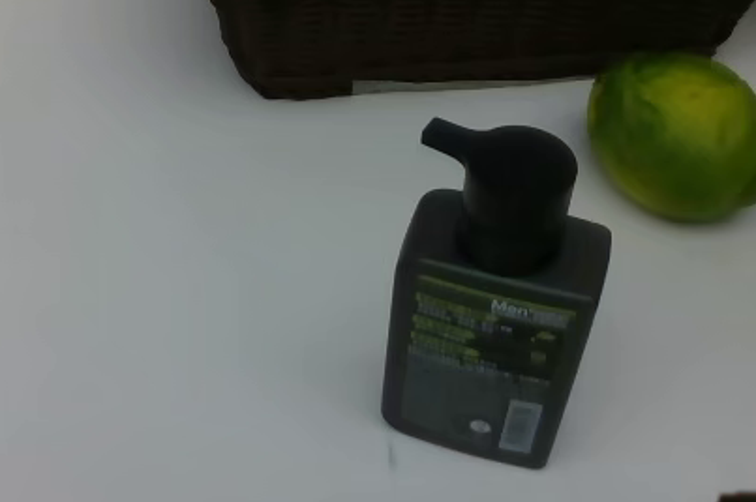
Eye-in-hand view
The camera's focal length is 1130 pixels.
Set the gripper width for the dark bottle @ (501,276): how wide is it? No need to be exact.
0.06 m
